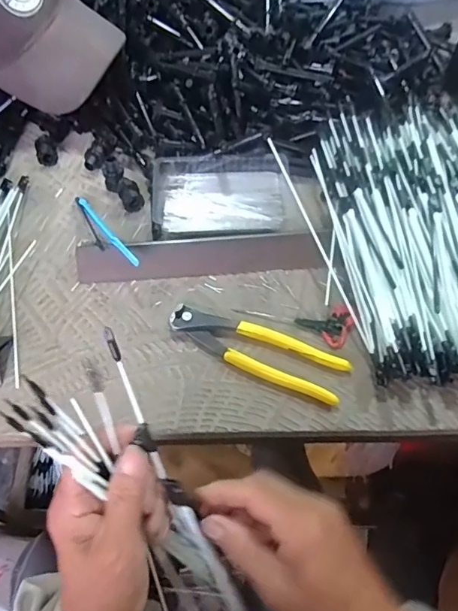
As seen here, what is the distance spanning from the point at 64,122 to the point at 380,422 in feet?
1.639

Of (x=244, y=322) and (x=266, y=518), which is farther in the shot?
(x=244, y=322)

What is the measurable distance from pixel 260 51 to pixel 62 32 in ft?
0.721

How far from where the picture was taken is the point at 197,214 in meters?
0.536

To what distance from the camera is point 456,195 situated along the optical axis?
0.486 meters

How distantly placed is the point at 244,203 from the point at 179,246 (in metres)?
0.101

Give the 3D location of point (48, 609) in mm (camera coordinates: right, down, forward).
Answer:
(-110, 184, 278)

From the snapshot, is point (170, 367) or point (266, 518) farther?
point (170, 367)

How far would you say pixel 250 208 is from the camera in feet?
1.779

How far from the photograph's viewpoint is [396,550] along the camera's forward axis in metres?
1.057

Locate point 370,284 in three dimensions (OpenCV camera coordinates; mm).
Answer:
(128, -17, 460)

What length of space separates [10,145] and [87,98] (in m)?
0.119

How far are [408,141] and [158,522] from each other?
44.5 centimetres

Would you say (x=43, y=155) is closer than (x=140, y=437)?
No

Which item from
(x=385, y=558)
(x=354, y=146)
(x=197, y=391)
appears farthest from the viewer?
(x=385, y=558)

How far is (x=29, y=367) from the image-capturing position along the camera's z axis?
17.13 inches

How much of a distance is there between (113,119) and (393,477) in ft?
3.103

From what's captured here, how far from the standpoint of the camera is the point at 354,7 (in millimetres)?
660

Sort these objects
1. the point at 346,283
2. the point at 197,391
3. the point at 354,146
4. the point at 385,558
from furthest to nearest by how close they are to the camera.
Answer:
the point at 385,558, the point at 354,146, the point at 346,283, the point at 197,391

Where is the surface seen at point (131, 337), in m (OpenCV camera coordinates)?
(-0.092, 0.031, 0.454)

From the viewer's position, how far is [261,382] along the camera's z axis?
1.421 ft

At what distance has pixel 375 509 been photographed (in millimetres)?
1098

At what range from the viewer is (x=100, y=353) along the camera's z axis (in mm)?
444
